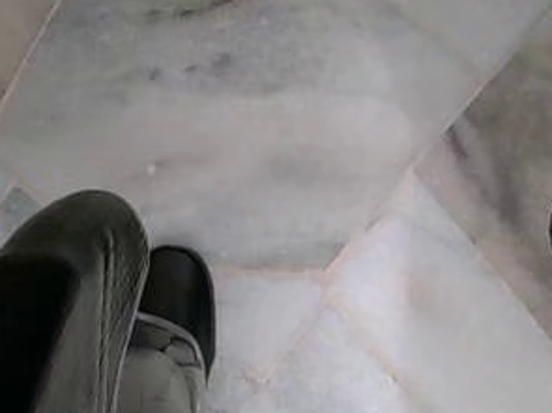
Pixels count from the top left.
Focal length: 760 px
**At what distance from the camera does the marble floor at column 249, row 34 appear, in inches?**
24.9 in.

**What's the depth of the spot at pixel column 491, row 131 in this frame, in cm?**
64.6 cm.

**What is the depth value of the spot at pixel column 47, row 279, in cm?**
7.0 cm.

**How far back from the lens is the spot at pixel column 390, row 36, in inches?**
25.2 in.

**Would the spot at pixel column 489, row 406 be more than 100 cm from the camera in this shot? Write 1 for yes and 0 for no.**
0

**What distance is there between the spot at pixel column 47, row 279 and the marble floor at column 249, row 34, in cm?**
58.2 cm.

